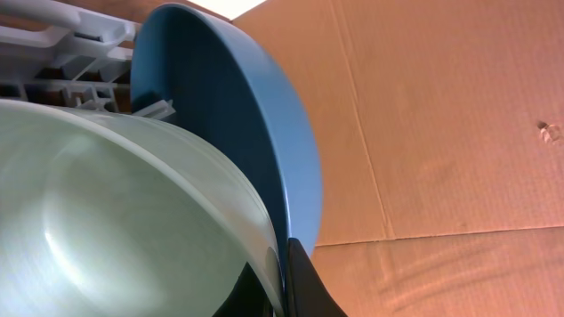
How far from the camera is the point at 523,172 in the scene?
33.5 centimetres

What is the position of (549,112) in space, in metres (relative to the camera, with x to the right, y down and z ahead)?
(0.292, -0.050, 0.316)

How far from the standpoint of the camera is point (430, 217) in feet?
1.281

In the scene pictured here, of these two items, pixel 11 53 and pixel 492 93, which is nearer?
pixel 11 53

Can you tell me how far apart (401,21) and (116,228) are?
0.392 m

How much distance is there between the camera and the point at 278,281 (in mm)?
68

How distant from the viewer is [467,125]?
353mm

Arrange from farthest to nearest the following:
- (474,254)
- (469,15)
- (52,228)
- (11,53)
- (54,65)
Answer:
(474,254), (469,15), (54,65), (11,53), (52,228)

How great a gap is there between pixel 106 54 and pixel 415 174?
0.372 m

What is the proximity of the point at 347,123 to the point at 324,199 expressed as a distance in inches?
5.00

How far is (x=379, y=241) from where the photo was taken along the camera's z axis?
42.8cm

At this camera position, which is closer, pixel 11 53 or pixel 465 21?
pixel 11 53

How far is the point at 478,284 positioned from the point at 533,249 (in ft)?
0.252

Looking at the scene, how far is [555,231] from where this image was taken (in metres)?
0.330

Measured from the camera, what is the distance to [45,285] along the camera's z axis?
11.9 centimetres

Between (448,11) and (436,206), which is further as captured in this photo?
(436,206)

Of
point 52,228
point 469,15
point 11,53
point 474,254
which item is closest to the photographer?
point 52,228

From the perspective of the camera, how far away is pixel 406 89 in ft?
1.245

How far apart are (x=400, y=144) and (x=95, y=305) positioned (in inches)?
14.62

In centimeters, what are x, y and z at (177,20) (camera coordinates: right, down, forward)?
(-6.5, -8.7, 17.8)

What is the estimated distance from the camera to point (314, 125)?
1.472ft

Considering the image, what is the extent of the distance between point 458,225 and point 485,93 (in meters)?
0.168

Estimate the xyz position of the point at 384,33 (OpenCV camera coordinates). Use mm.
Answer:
(136, -166, 382)
